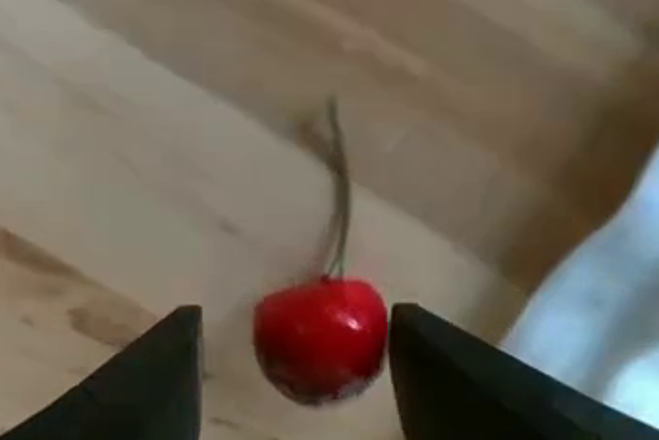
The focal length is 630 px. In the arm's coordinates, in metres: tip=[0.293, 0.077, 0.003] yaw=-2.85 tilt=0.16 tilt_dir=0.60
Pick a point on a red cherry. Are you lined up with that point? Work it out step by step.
Red cherry: at (320, 338)
Spot straight below the gripper: (305, 330)
Error right in the image ~ 0.002 m
Error up in the image ~ 0.001 m
Image right, in the arm's axes = (cos(yaw), sin(yaw)) = (cos(-2.85), sin(-2.85)) = (-0.958, -0.287)
Image up, in the arm's axes = (-sin(yaw), cos(yaw)) = (0.287, -0.958)
Move = error right * image right + error up * image up = 0.002 * (-0.958, -0.287) + 0.001 * (0.287, -0.958) = (-0.002, -0.002) m
Goal = tip + move = (0.293, 0.077) + (-0.002, -0.002) = (0.291, 0.075) m
Length of the move = sqrt((-0.002)**2 + (-0.002)**2) = 0.003 m
Lined up (within 0.02 m)? 0.003 < 0.02, so yes
